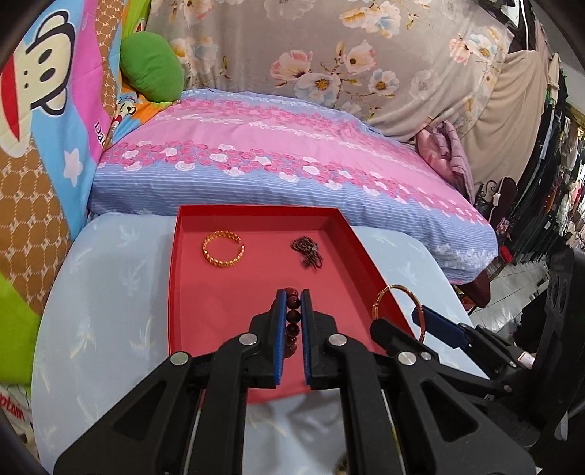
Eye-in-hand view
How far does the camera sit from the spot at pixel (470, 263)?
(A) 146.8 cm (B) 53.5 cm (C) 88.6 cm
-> (B) 53.5 cm
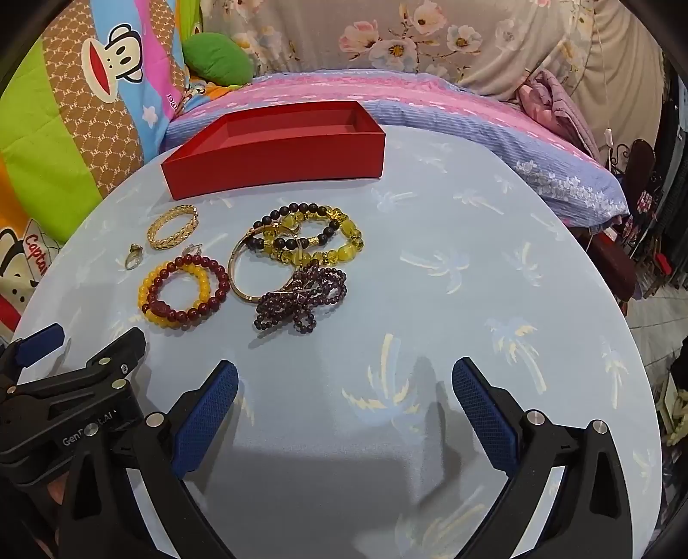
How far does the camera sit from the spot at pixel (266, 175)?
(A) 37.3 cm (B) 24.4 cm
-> (B) 24.4 cm
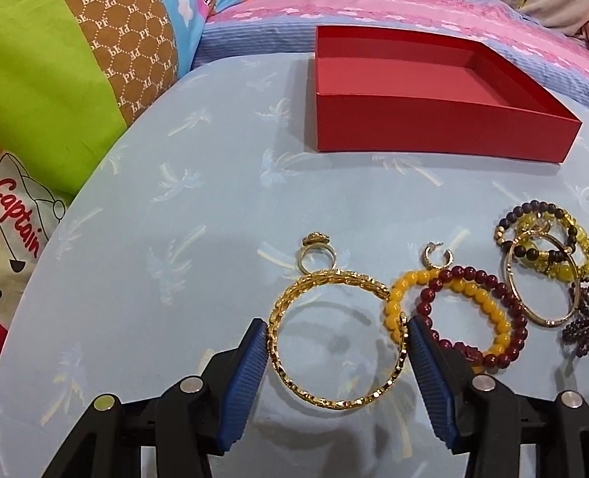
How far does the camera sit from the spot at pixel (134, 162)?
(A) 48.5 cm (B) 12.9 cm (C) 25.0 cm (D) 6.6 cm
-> (C) 25.0 cm
